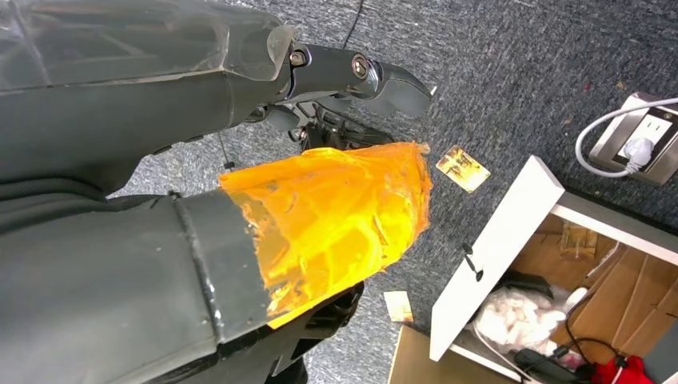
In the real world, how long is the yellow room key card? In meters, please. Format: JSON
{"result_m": 0.086}
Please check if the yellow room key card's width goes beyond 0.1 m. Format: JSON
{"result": false}
